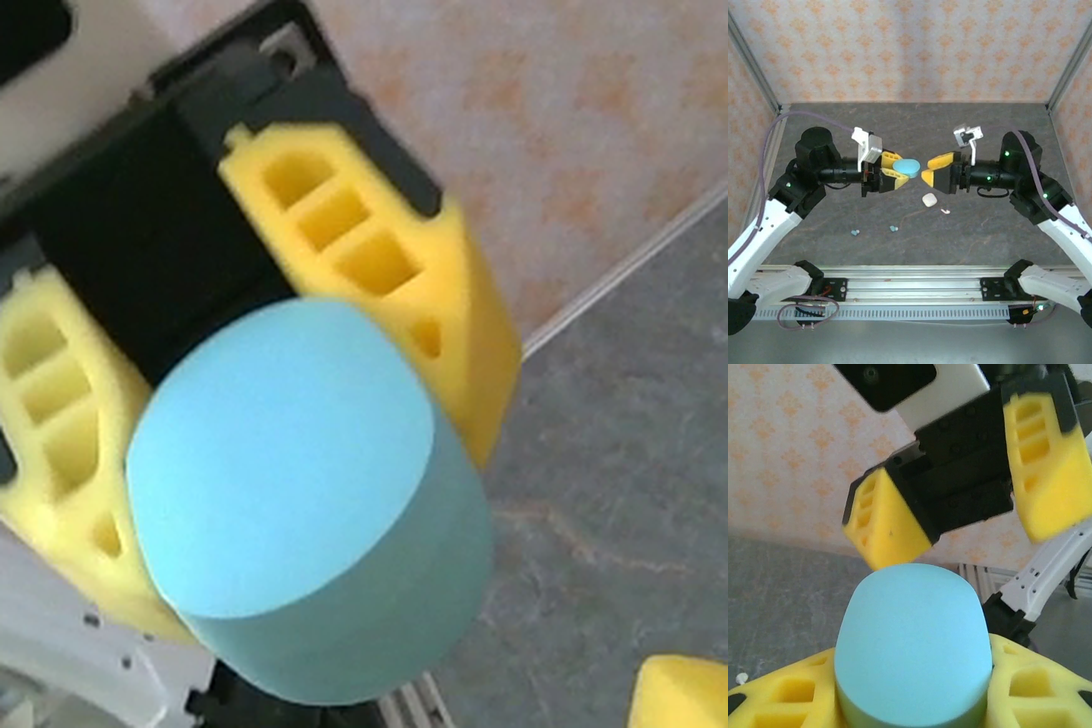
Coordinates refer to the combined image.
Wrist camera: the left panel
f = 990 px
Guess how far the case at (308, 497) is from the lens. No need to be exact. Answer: 0.11 meters.
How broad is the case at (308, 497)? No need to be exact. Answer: 0.04 meters.
